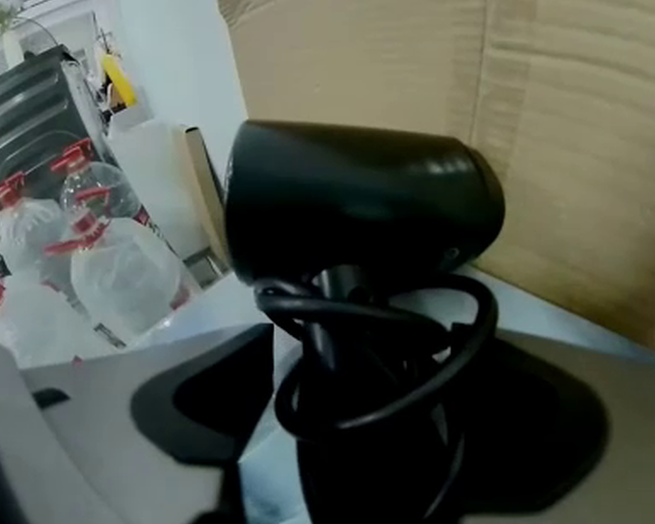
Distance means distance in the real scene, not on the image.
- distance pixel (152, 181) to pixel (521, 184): 94 cm
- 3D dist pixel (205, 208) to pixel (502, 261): 76 cm
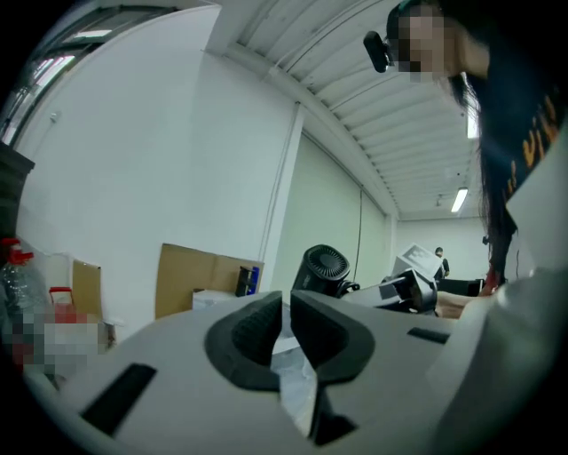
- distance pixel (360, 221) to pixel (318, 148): 144 cm
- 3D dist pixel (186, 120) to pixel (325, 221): 158 cm
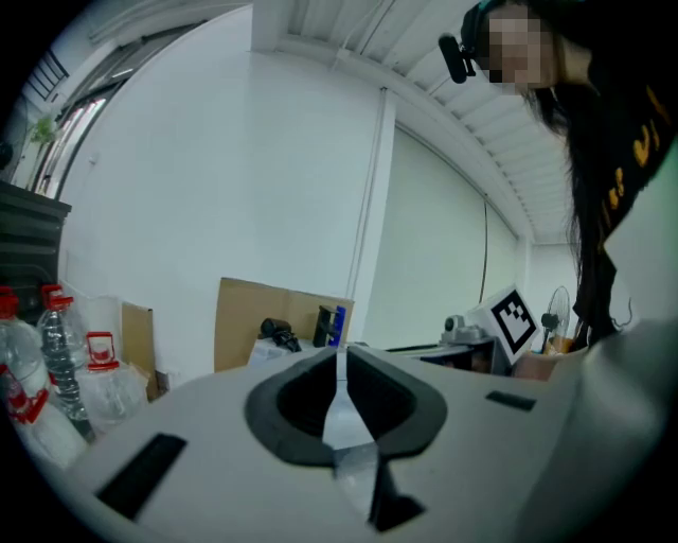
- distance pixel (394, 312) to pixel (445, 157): 165 cm
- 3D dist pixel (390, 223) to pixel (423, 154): 88 cm
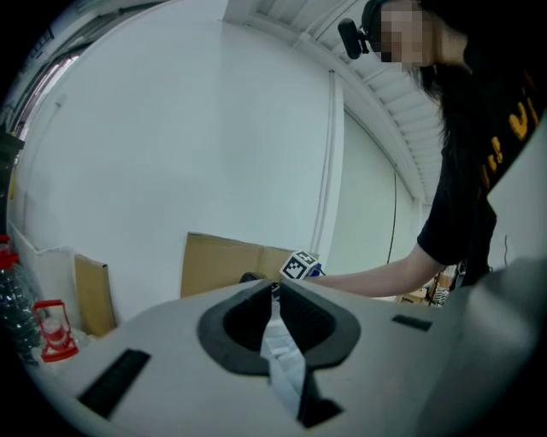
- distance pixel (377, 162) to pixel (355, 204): 87 cm
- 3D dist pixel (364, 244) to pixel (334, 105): 129 cm
